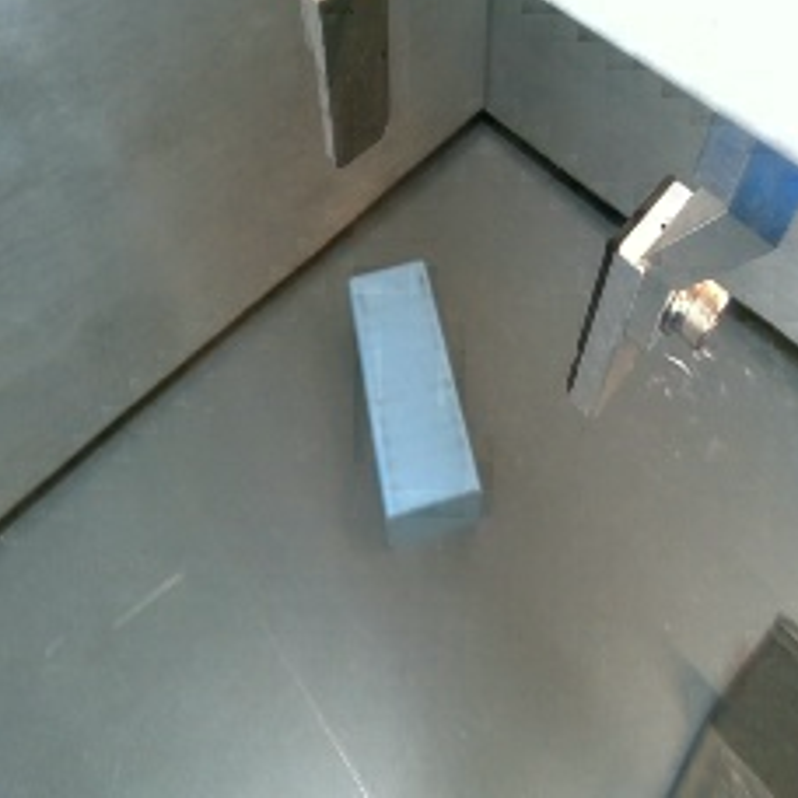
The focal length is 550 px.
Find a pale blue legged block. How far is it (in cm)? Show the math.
Location: (428, 477)
Edges: (369, 412), (453, 391)
Size in pixels = √((453 - 369)² + (412 - 391)²) = 87 px
Actual size ≈ 3.8 cm
Depth = focal length × actual size / size in pixels = 550 × 3.8 / 87 = 24.0 cm
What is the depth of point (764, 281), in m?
0.28
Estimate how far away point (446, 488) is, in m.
0.22
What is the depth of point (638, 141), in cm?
31.4
